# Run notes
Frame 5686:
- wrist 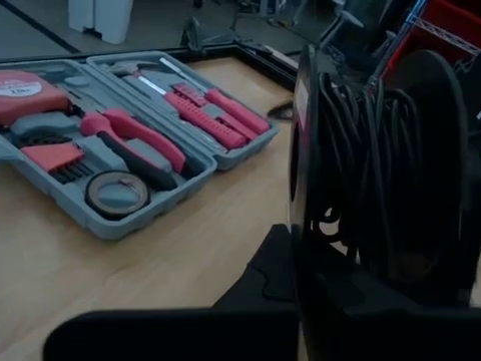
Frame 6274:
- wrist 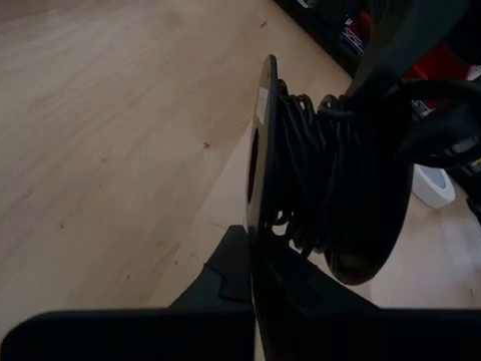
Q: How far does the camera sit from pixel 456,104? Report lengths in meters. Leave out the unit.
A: 0.079
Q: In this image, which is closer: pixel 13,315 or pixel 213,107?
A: pixel 13,315
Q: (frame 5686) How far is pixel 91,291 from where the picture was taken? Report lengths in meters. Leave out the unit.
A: 0.206
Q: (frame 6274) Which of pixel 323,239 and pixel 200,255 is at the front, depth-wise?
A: pixel 323,239
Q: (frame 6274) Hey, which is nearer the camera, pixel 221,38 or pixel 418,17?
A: pixel 418,17
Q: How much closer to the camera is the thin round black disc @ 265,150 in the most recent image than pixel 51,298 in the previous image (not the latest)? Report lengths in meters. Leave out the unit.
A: 0.104
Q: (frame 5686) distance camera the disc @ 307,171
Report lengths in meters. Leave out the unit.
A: 0.090
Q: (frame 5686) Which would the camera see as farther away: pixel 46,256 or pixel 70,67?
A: pixel 70,67
